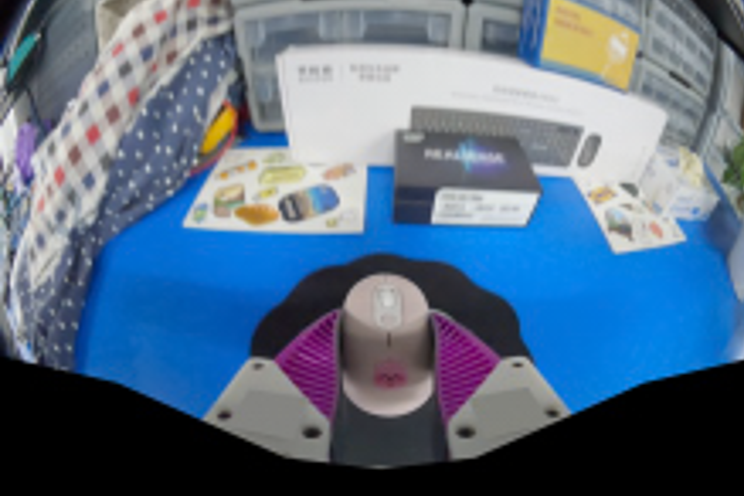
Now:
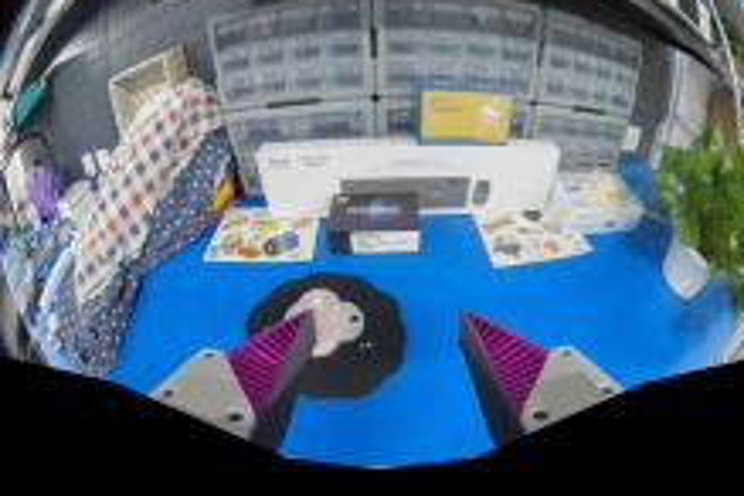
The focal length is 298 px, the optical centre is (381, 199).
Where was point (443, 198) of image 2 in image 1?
[546, 152]
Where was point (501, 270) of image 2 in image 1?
[621, 256]
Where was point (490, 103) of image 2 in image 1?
[619, 36]
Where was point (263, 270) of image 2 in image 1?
[278, 244]
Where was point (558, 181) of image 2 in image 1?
[658, 152]
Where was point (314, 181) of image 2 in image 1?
[368, 106]
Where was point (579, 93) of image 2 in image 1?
[674, 58]
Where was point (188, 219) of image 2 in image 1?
[165, 162]
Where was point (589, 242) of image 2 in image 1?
[681, 229]
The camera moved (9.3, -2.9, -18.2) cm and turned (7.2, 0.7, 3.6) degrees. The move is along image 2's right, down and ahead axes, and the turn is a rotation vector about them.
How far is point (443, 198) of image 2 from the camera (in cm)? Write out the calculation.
In image 1: (546, 152)
Lens distortion: too large to triangulate
Depth by eye: about 52.3 cm
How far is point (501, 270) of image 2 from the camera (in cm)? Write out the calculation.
In image 1: (621, 256)
Lens distortion: too large to triangulate
Depth by eye: about 43.1 cm
